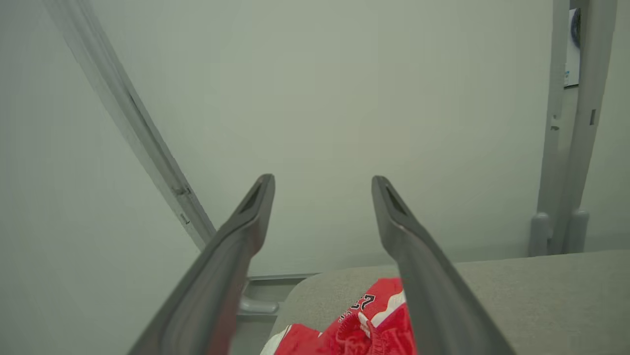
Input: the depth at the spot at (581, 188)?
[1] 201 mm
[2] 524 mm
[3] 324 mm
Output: 2
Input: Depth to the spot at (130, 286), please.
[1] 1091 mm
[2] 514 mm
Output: 2
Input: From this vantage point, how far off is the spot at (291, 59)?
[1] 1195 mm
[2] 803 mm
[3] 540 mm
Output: 3
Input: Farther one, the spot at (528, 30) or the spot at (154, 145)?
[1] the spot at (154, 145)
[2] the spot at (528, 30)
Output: 1
